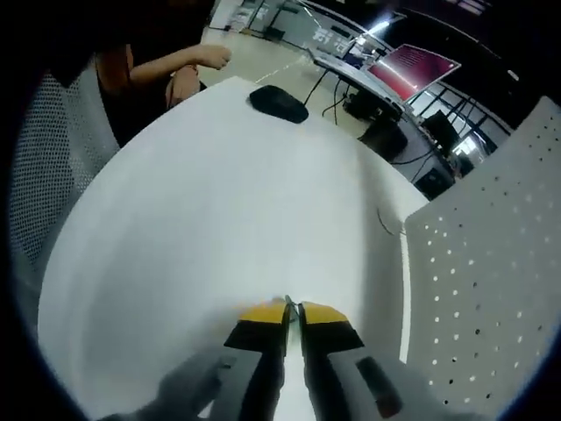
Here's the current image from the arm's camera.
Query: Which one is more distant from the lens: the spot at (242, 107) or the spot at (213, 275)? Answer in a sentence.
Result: Of the spot at (242, 107) and the spot at (213, 275), the more remote from the camera is the spot at (242, 107).
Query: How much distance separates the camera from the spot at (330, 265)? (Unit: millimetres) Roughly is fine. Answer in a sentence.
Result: The distance between the lens and the spot at (330, 265) is 184mm.
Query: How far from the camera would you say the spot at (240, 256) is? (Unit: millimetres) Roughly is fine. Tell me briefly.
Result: The depth of the spot at (240, 256) is 148mm.
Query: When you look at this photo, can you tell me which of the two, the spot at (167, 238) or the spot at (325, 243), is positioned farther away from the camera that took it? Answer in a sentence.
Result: When the spot at (167, 238) and the spot at (325, 243) are compared by camera distance, the farther is the spot at (325, 243).
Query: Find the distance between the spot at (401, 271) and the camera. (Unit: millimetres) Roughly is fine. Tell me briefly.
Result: The camera depth at the spot at (401, 271) is 234mm.
